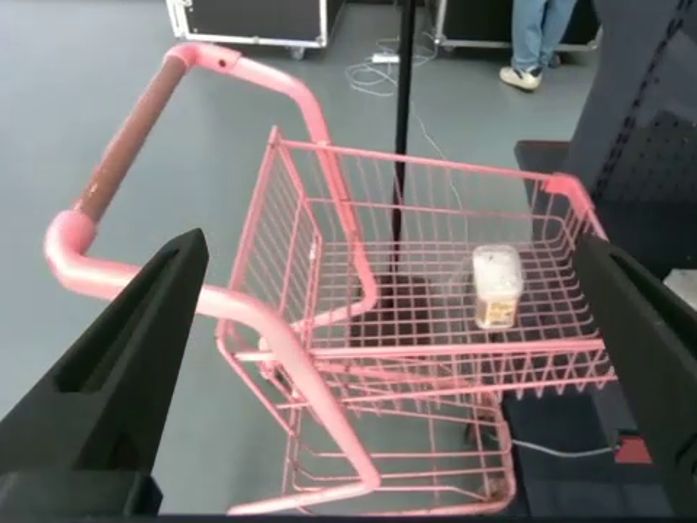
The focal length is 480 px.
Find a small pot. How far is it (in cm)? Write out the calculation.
Pixel: (495, 285)
Edges: (496, 244), (500, 329)
Size in the image = √((500 − 496)² + (329 − 244)²) = 85 px
Real size ≈ 11.9 cm
Distance = focal length × real size / size in the image = 480 × 11.9 / 85 = 67.2 cm
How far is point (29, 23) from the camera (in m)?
2.701
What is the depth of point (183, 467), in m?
1.123
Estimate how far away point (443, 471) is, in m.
1.070
